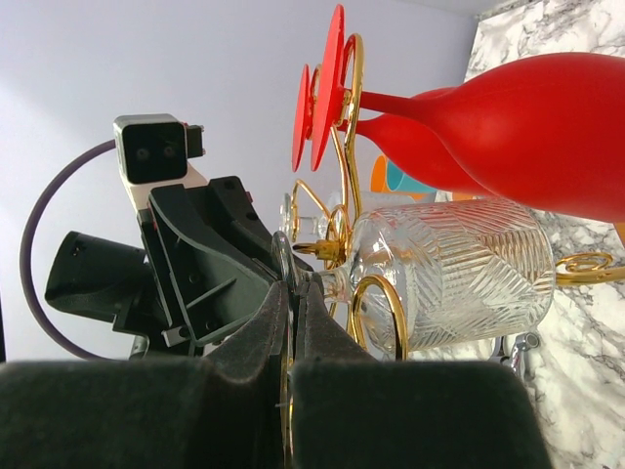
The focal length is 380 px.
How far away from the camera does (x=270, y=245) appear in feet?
0.682

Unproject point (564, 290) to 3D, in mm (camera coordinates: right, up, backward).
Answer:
(299, -64, -454)

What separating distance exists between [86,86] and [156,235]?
649 mm

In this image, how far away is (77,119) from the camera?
2.433 feet

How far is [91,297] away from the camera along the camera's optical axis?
0.280 metres

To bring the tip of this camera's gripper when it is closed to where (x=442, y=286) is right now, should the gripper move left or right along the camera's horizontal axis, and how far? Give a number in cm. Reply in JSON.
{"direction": "right", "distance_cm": 5.8}

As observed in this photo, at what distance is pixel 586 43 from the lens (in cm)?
45.9

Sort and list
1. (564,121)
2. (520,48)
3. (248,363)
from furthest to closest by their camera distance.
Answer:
(520,48)
(564,121)
(248,363)

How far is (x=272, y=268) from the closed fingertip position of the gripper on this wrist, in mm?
55

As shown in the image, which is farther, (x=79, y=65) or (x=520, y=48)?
(x=79, y=65)

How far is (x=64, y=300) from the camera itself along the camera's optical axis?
0.900 feet

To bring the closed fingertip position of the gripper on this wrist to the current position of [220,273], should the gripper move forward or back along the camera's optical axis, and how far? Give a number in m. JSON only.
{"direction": "forward", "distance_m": 0.062}

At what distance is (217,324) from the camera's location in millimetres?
222

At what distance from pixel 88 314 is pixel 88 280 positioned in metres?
0.032

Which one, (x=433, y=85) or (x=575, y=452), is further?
(x=433, y=85)

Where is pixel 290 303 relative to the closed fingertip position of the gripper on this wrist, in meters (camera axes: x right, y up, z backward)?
(-0.002, 0.000, 0.034)

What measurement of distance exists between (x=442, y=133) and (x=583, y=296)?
354 millimetres

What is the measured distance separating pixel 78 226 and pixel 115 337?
275mm

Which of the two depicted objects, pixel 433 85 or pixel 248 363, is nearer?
pixel 248 363

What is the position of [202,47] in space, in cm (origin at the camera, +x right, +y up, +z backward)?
(-21.5, 36.1, -72.3)

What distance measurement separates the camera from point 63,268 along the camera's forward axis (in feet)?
0.887

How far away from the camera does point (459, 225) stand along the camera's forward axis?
0.169 m

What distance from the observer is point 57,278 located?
0.269 metres

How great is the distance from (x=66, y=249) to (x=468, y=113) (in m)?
0.277

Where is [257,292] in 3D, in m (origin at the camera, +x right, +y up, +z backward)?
(-0.028, -0.026, -0.183)

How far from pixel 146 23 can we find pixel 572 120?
766mm

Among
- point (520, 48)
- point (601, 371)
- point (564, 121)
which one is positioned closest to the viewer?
point (564, 121)
